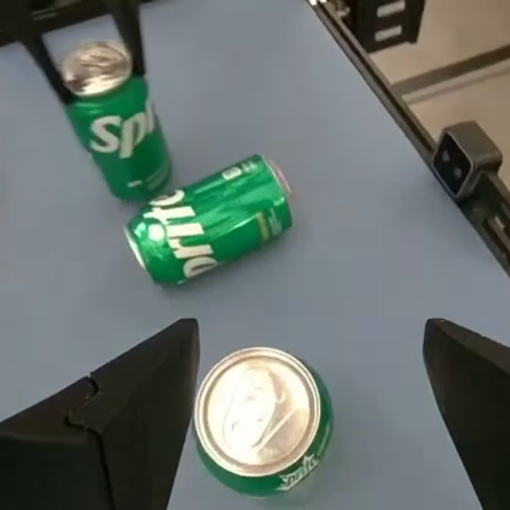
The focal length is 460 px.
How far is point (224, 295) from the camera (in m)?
0.37
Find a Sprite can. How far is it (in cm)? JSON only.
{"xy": [112, 115], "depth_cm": 32.2}
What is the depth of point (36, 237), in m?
0.42
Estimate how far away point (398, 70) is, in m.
1.87
